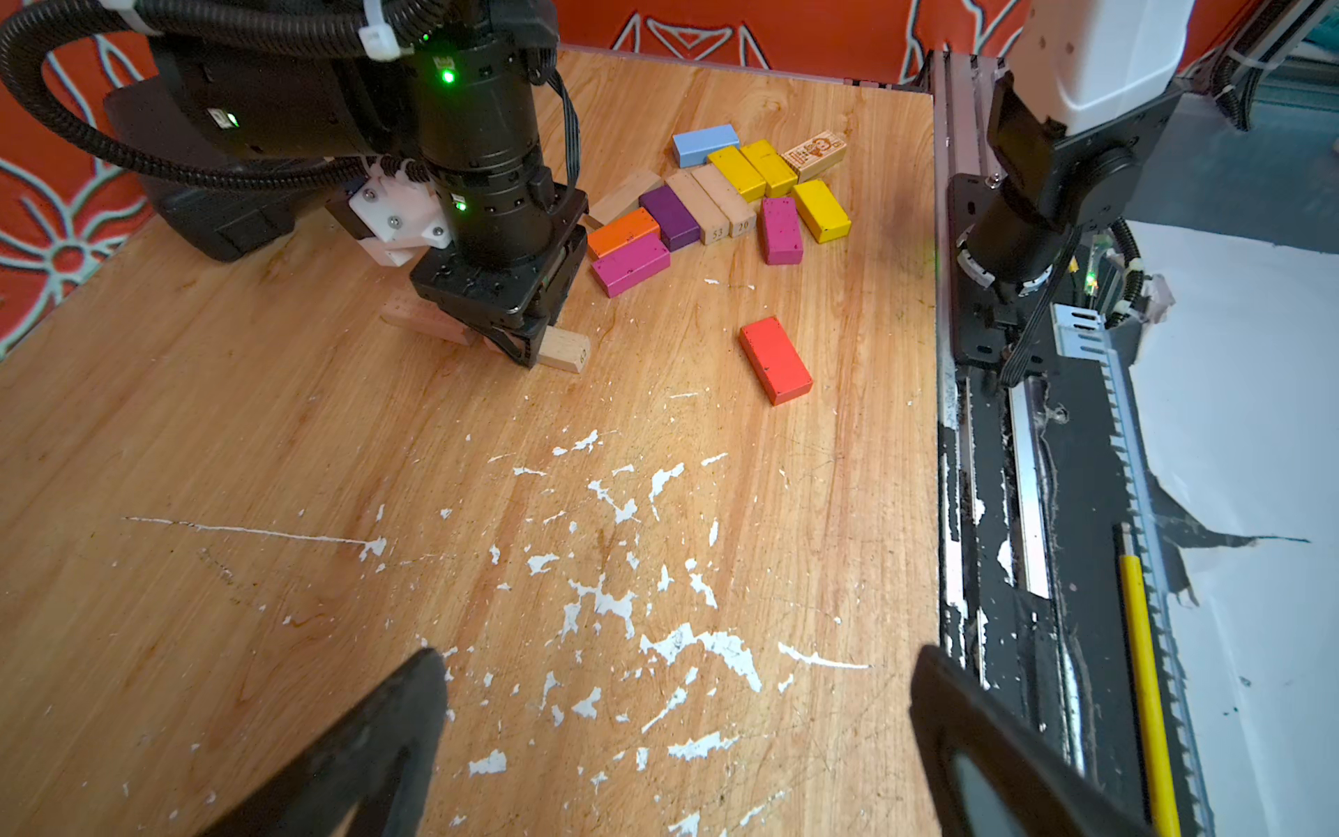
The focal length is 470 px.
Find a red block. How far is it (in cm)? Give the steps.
Position in the image: (774, 360)
Edges: (755, 322), (795, 398)
Apparent size = √((795 − 755)² + (398 − 322)²) = 86 px
Actual size ≈ 6.3 cm
Depth = focal length × actual size ÷ apparent size = 470 × 6.3 ÷ 86 = 34.4 cm
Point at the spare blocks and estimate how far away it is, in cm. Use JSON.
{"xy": [726, 195], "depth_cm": 42.1}
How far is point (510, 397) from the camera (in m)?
0.346
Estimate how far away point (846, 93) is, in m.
0.513
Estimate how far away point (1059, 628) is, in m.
0.272
